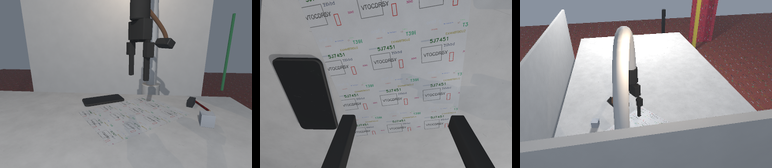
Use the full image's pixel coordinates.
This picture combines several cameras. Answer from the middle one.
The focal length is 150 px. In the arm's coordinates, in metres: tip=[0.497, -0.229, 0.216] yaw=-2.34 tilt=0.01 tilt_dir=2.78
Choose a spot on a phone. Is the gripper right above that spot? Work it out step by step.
Phone: pixel (307, 91)
Where the gripper would land: (397, 64)
Offset right in the image ≈ -0.150 m
Offset up in the image ≈ -0.048 m
Image right, in the arm's axes = (cos(yaw), sin(yaw)) = (cos(-2.34), sin(-2.34)) = (-0.696, -0.718)
Image up, in the arm's axes = (-sin(yaw), cos(yaw)) = (0.718, -0.696)
Move = offset right · image right + offset up · image up = -0.150 · (-0.696, -0.718) + (-0.048) · (0.718, -0.696) = (0.070, 0.141) m
Goal = tip + move = (0.497, -0.229) + (0.070, 0.141) = (0.567, -0.088) m
Length of the move = √(0.070² + 0.141²) = 0.157 m
Lined up (within 0.02 m)? 0.157 ≥ 0.02, so no
